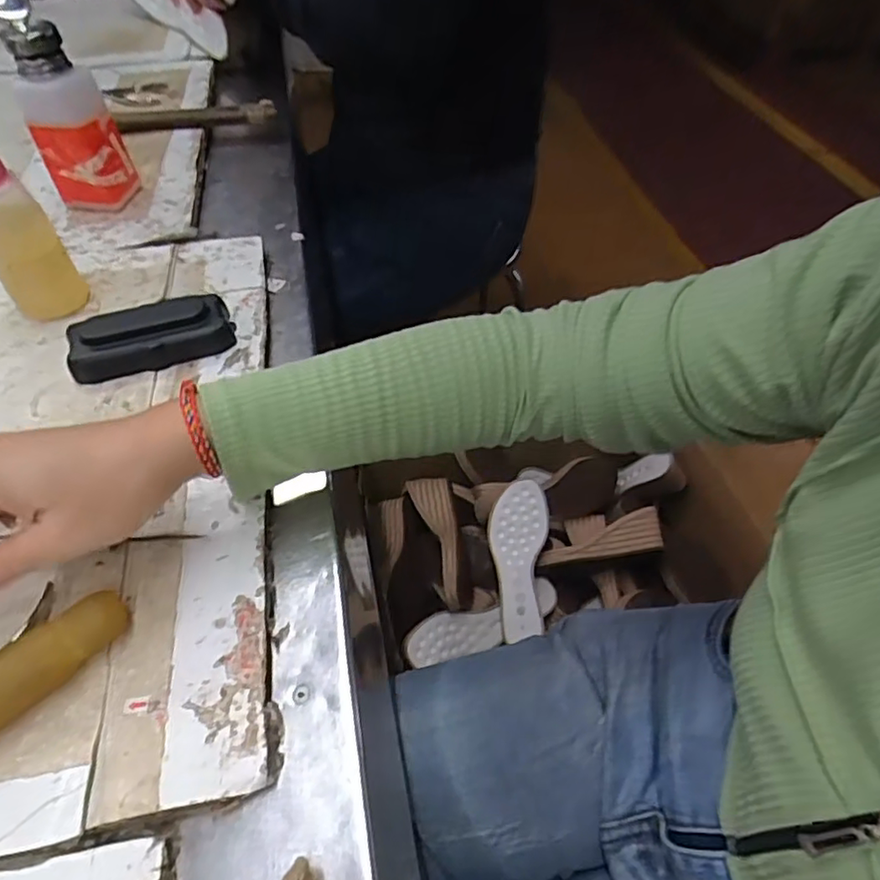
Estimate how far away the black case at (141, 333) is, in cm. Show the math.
Opposite edges: (66, 358), (230, 318)
Real span: about 11.9 cm
Apparent span = sqrt((230 - 66)^2 + (358 - 318)^2) = 169 px
Focal length: about 590 px
Depth = focal length * real span / apparent span = 590 * 11.9 / 169 = 41.5 cm
